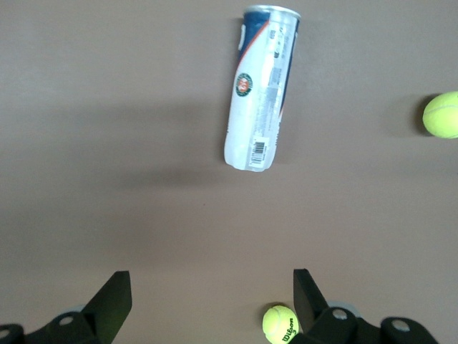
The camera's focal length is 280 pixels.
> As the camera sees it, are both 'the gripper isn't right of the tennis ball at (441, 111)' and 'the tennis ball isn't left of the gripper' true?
Yes
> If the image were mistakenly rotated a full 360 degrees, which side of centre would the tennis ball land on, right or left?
Right
